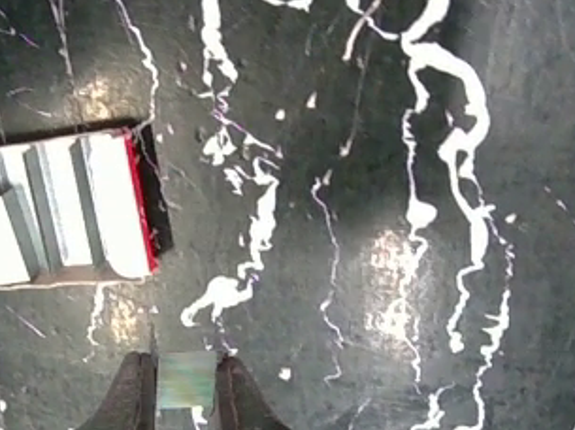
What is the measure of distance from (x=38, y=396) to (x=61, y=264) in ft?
0.170

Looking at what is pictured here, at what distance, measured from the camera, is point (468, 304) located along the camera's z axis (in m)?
0.200

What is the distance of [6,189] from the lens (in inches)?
7.62

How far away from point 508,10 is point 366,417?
114 millimetres

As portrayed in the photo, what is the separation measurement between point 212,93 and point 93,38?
33 mm

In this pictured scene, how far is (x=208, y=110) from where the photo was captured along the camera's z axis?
18.9 centimetres

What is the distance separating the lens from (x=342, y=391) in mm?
212

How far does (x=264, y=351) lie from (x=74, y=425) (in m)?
0.069

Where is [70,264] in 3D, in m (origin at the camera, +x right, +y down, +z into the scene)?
(-0.060, 0.014, 0.200)

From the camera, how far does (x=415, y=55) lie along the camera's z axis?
0.181 metres

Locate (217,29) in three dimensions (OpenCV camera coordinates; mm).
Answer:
(-17, -45, 182)

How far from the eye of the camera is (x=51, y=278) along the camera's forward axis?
20.2 centimetres

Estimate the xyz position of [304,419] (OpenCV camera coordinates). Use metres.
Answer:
(0.005, 0.061, 0.216)

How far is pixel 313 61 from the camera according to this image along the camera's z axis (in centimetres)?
18.3

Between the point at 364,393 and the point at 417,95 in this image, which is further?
the point at 364,393

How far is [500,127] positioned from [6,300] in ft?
0.474

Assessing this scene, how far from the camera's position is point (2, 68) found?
19.0 centimetres

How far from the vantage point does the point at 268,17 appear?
18.1 centimetres

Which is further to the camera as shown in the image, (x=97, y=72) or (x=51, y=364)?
(x=51, y=364)

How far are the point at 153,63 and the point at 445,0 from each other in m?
0.070
